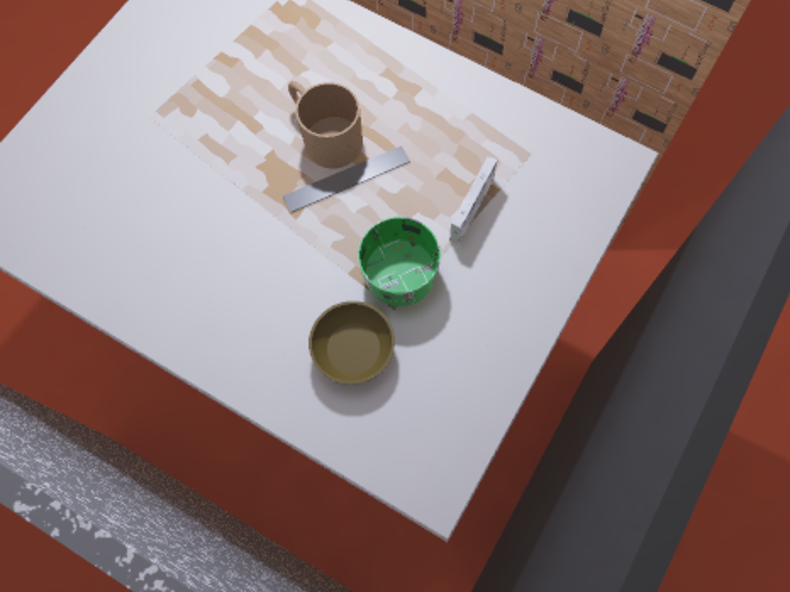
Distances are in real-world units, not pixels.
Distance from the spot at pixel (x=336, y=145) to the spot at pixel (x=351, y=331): 238 millimeters
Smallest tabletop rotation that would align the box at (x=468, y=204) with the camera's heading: 32°
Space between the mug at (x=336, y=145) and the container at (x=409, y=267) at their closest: 120 millimeters
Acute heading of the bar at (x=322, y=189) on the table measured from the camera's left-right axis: 25°
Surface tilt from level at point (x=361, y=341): 0°
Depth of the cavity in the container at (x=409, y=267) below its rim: 58 millimeters
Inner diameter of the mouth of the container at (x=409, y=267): 96 millimeters
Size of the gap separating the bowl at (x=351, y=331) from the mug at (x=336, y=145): 201 millimeters
